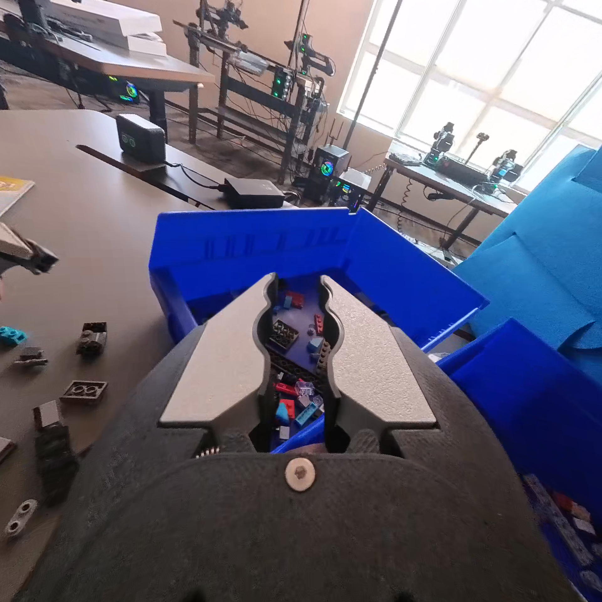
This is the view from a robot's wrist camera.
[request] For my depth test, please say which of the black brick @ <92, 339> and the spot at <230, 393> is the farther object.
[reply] The black brick @ <92, 339>.
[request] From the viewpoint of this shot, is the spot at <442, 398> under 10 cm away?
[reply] Yes.
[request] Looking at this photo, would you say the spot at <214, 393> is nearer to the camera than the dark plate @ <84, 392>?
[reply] Yes.
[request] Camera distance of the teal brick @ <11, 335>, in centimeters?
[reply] 20.0 cm.
